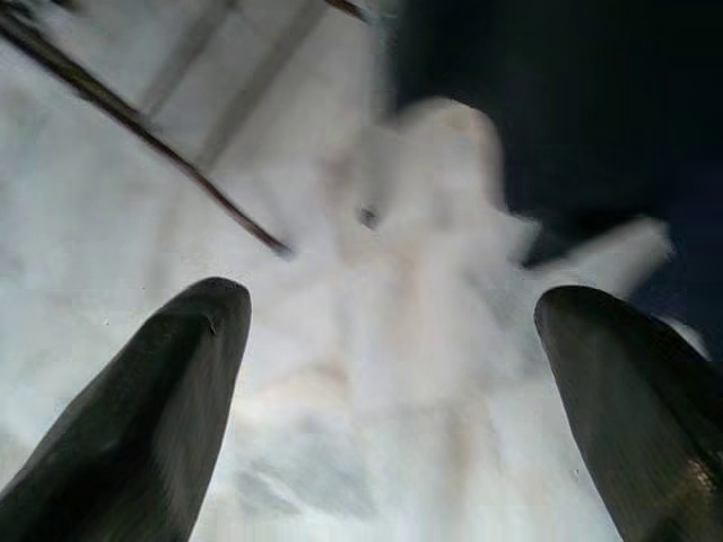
Pick the farther one: the surface at (366, 341) or the surface at (436, 501).
=> The surface at (366, 341).
Compute the depth of the surface at (385, 203) in camera coordinates.
=> Around 82.0 centimetres.
Of the two, the surface at (334, 390) and the surface at (186, 334), which one is farther back?
=> The surface at (334, 390).
What's the range from the camera to the surface at (514, 308)?
=> Around 69.6 centimetres.
What depth would a depth sensor at the camera report for the surface at (490, 363)?
=> Around 67.6 centimetres.
